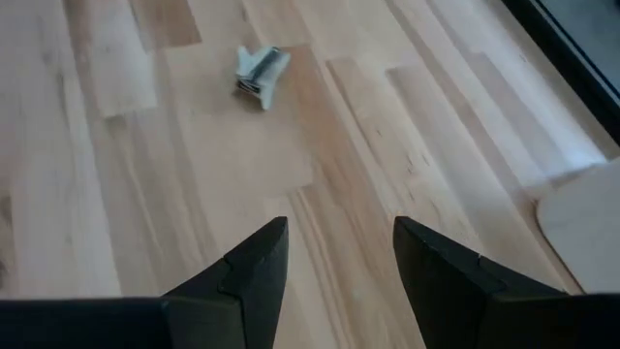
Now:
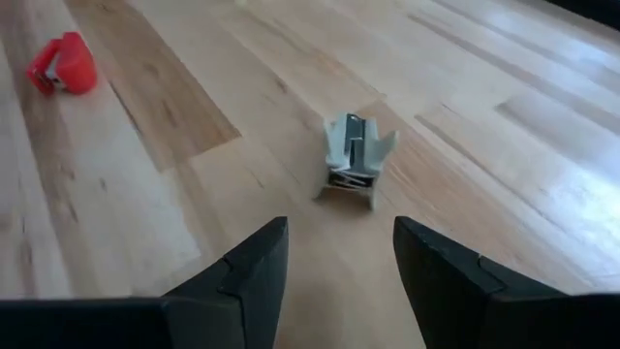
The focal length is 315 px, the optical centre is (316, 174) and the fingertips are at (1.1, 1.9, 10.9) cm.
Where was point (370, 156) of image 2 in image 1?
[264, 75]
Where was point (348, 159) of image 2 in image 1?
[253, 74]
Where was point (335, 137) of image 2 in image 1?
[251, 58]
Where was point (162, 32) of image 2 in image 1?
out of view
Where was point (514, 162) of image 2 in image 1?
[372, 108]
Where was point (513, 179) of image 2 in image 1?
[364, 118]
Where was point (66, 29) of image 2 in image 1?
out of view
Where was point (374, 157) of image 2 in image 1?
[266, 77]
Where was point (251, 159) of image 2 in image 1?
[203, 59]
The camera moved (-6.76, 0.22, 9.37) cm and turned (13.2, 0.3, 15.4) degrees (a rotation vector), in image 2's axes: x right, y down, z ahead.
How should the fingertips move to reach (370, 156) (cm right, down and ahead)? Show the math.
In image 1: (264, 75)
Lens distortion: small
Corrected for the turn = (264, 75) rotated by (-13.2, -0.3, -15.4) degrees = (250, 166)
Parallax in x = 250 - 370 = -120 px
Pixels from centre = 250 - 316 = -66 px
Depth = (focal length * move right - pixels from centre * move ahead) / parallax = (315 * (-6.76) - (-66) * 9.37) / (-120) = (-2129.4 - (-618.42)) / (-120) = -1510.98 / (-120) = 12.6 cm
Right of the camera = (x - centre x) * depth / focal length = (370 - 316) * 12.6 / 315 = 2.2 cm
Down from the camera = (y - centre y) * depth / focal length = (156 - 174) * 12.6 / 315 = -0.7 cm
Offset = (right, down, depth) - fingertips = (2.2, -0.7, 12.6) - (1.1, 1.9, 10.9) = (1.1, -2.6, 1.7) cm
Is that point where the fingertips would close? no
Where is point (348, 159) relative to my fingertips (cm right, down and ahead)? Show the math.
In image 1: (253, 74)
Lens distortion: small
Corrected for the turn = (253, 74) rotated by (-13.2, -0.3, -15.4) degrees = (240, 168)
Parallax in x = 240 - 348 = -108 px
Pixels from centre = 240 - 316 = -76 px
Depth = (focal length * move right - pixels from centre * move ahead) / parallax = (315 * (-6.76) - (-76) * 9.37) / (-108) = (-2129.4 - (-712.12)) / (-108) = -1417.28 / (-108) = 13.1 cm
Right of the camera = (x - centre x) * depth / focal length = (348 - 316) * 13.1 / 315 = 1.3 cm
Down from the camera = (y - centre y) * depth / focal length = (159 - 174) * 13.1 / 315 = -0.6 cm
Offset = (right, down, depth) - fingertips = (1.3, -0.6, 13.1) - (1.1, 1.9, 10.9) = (0.2, -2.5, 2.2) cm
Is that point where the fingertips would close? no
